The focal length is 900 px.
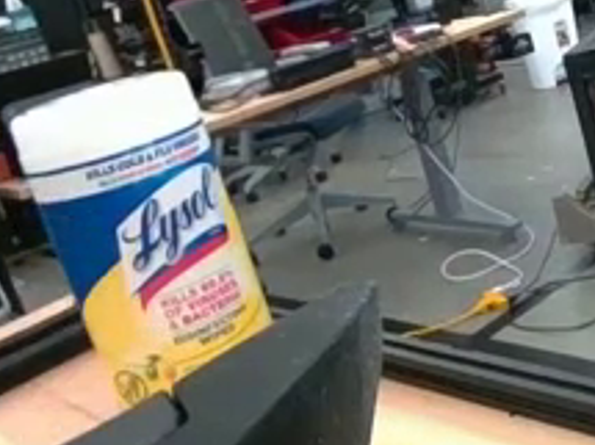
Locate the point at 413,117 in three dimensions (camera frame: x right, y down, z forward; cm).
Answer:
(39.2, -35.3, 301.9)

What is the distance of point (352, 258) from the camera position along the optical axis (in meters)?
3.300

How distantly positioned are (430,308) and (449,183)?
0.585 meters

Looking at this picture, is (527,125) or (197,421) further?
(527,125)

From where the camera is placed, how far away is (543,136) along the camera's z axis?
3880 millimetres

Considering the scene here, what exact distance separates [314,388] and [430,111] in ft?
9.869

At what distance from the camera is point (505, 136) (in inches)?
161.07

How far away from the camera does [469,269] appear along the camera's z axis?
2.841 m

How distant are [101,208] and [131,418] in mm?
479

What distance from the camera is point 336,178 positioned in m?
4.250

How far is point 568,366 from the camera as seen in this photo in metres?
0.479

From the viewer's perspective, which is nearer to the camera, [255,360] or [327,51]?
[255,360]

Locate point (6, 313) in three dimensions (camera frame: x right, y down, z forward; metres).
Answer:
(-0.661, 0.209, 2.367)

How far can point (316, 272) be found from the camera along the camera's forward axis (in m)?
3.297

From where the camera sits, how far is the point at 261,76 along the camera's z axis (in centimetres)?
269.4

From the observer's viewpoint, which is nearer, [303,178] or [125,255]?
[125,255]

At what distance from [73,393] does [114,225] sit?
0.219m

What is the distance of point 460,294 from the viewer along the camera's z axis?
2.679 metres

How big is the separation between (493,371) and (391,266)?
8.571ft

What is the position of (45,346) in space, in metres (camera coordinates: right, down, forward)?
(-0.193, 0.098, 0.796)

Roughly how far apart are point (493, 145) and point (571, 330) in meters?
1.873

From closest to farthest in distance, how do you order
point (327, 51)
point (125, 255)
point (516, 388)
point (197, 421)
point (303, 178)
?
point (197, 421), point (516, 388), point (125, 255), point (327, 51), point (303, 178)

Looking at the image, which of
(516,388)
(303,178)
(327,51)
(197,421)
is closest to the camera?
(197,421)
